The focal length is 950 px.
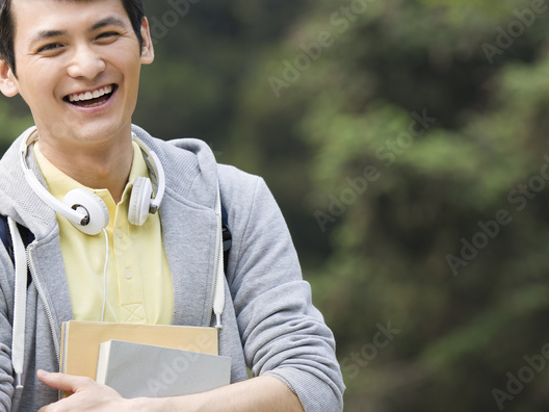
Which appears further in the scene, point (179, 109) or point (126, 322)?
point (179, 109)

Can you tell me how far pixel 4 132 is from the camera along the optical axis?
32.8 ft

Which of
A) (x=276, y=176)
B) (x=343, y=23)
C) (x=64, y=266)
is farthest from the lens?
(x=276, y=176)

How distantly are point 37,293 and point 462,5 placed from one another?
6.71 metres

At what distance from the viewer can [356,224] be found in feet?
29.0

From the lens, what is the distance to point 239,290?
1.70 metres

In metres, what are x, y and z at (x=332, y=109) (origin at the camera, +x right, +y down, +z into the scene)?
(0.58, -0.96, 9.55)

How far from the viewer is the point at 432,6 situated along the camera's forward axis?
28.9ft

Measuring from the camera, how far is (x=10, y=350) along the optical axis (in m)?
1.52

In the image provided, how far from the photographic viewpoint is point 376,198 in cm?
857

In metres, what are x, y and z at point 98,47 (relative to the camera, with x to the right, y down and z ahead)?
(-0.30, -0.27, 1.63)

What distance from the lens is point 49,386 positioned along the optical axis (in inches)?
60.9

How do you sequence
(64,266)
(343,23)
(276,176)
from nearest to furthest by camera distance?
(64,266) → (343,23) → (276,176)

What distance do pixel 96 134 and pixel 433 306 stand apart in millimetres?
7875

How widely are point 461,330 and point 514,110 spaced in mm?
2287

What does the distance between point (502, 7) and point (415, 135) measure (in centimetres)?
181

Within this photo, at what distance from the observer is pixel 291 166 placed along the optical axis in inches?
488

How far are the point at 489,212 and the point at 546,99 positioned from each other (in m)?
1.17

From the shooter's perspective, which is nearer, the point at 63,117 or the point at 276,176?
the point at 63,117

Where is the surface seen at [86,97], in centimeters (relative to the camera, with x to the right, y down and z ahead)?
(-32, -19, 163)

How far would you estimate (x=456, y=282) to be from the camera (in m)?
9.01

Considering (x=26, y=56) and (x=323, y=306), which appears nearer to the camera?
(x=26, y=56)

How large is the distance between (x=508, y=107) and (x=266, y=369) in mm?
7407
